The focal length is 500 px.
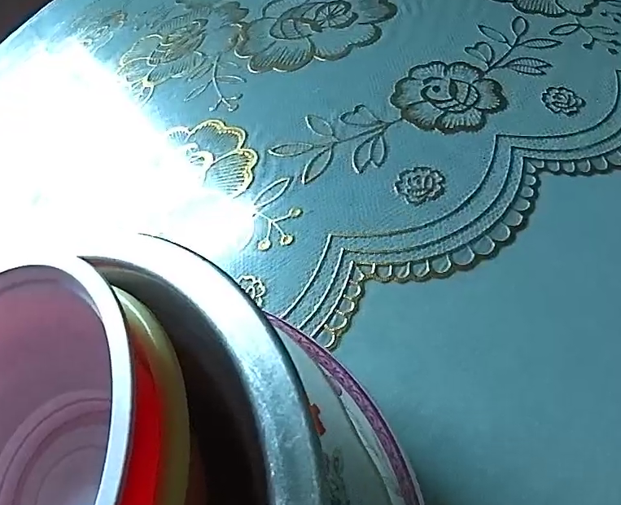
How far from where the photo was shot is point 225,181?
247 mm

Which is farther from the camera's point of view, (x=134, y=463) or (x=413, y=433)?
(x=413, y=433)

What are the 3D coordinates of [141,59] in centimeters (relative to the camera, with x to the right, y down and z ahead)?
(-12.6, -16.3, 36.9)

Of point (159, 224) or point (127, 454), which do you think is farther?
point (159, 224)

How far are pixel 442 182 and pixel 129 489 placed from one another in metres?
0.171

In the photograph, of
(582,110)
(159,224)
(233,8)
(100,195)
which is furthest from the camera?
(233,8)

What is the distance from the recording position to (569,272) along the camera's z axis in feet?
0.549

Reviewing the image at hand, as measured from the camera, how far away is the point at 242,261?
215 mm

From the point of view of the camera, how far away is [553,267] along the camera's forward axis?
0.559 feet

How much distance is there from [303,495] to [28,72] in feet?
1.883

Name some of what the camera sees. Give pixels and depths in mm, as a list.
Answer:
- floral plate (382, 502): 100 mm
- tabletop (618, 355): 146 mm

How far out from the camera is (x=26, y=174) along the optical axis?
0.340 meters

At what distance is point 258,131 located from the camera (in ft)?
0.856

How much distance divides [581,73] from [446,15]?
9.0cm

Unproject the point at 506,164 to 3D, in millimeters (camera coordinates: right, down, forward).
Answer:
(83, -41, 201)

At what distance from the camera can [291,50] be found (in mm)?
297

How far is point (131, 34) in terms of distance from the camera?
0.411m

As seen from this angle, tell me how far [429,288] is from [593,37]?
0.191 m
